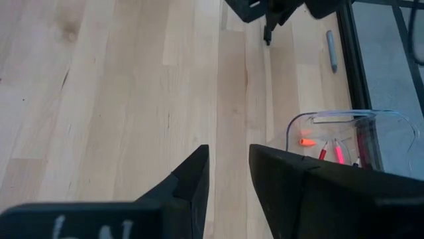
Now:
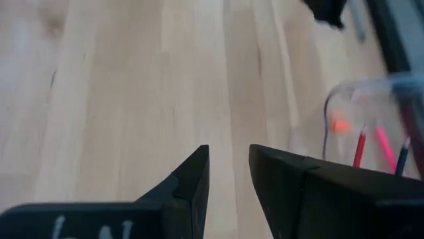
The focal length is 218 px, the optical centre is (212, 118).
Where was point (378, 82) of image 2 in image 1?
[342, 108]
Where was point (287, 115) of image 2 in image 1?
[264, 129]
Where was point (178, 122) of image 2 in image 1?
[172, 127]
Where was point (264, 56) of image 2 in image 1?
[250, 77]
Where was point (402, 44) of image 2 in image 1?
[363, 79]
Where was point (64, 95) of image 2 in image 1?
[74, 94]
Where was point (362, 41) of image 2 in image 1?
[334, 70]
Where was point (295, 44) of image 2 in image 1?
[277, 68]
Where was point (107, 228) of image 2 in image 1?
on the gripper
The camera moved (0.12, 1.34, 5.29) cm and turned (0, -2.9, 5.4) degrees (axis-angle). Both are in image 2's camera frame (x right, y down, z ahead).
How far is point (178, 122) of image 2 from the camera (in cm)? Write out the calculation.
Same point in image 1: (172, 127)
Lens distortion: small
Corrected for the turn = (172, 127) rotated by (0, 2.9, -5.4) degrees = (184, 130)
Shift in y = 130 - 122 = 8 px, too small to triangulate
Depth by eye ≈ 28.5 cm
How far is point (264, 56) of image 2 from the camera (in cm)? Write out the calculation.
Same point in image 1: (250, 77)
Lens distortion: small
Corrected for the turn = (250, 77) rotated by (0, 2.9, -5.4) degrees = (257, 73)
Shift in y = 73 - 56 = 17 px
Pixels from centre = 73 - 118 = -45 px
Depth = (focal length * move down - pixels from centre * move ahead) / shift = (218 * 1.34 - (-45) * 5.29) / 17 = (292.12 - (-238.05)) / 17 = 530.17 / 17 = 31.2 cm
